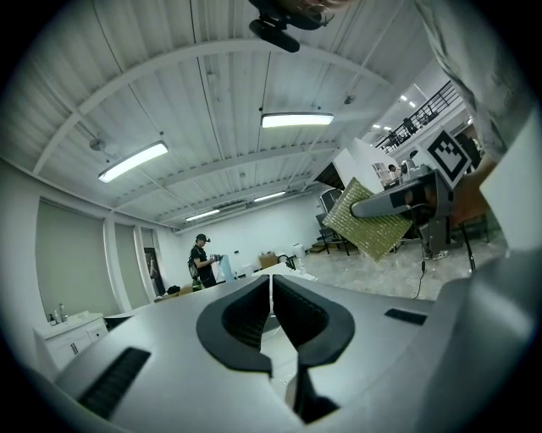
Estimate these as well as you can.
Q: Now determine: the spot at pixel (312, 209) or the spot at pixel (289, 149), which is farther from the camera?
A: The spot at pixel (312, 209)
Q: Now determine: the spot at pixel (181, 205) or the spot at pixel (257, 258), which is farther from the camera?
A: The spot at pixel (257, 258)
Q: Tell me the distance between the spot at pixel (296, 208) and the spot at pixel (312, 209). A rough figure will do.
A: 0.8 meters
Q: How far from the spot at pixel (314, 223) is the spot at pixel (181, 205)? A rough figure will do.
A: 5.3 meters
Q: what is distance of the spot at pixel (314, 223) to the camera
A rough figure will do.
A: 5.6 meters
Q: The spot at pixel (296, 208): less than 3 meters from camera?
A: No
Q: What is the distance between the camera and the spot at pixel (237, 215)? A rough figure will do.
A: 5.1 meters
